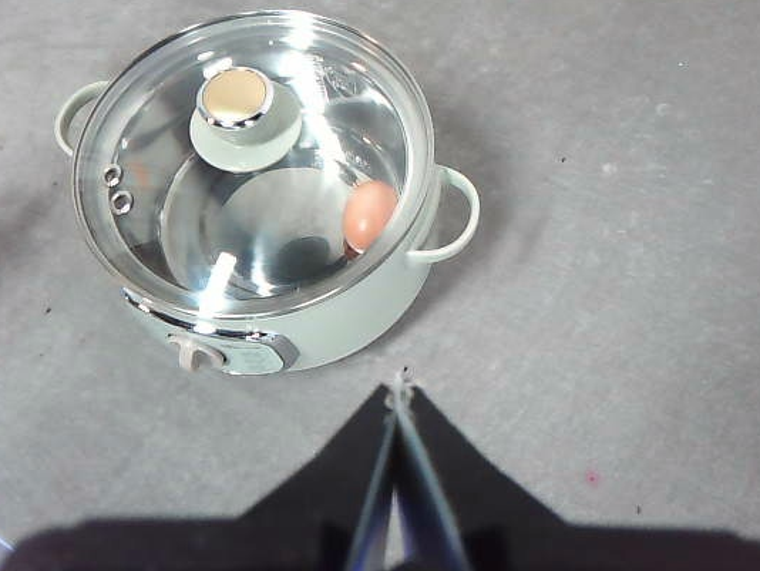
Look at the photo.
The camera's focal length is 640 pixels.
How far does the camera sit from the worktop? Answer: 21.5 in
How far does the camera sit from the lid? Answer: 15.3 in
How far does the camera sit from the pot? Answer: 21.7 in
Before the grasp: does the lid fit within a 7 in grip aperture? Reply YES or NO. Answer: NO
